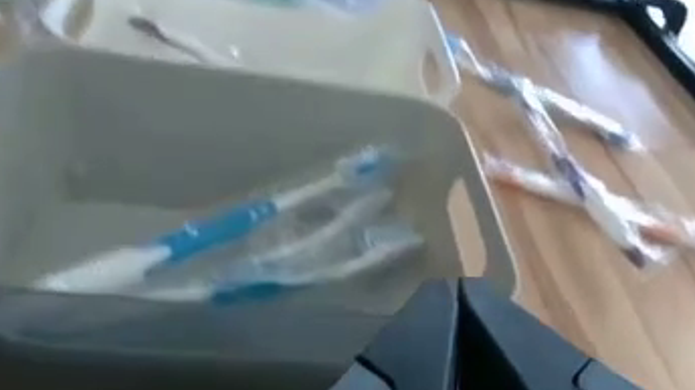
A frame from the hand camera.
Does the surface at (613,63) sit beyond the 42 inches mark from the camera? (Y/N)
N

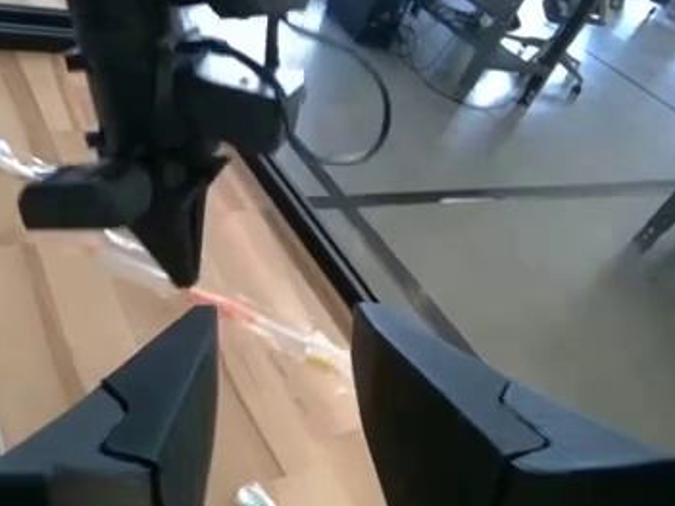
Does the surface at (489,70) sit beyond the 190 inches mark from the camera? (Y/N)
N

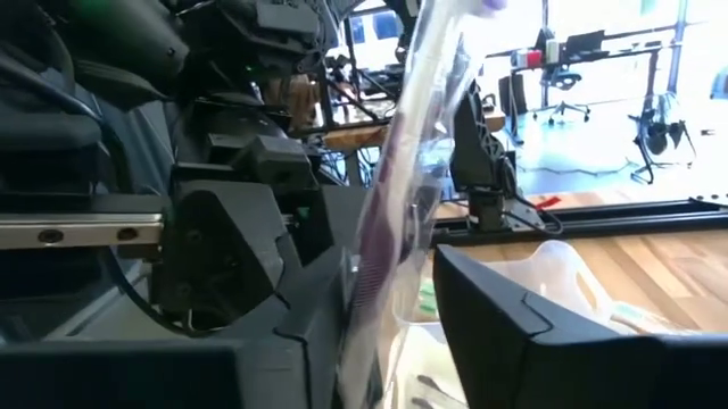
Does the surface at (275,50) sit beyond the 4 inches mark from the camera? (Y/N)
Y

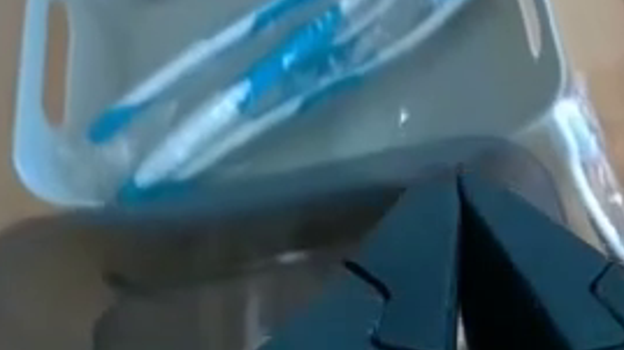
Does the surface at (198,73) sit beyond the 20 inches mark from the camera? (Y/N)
N

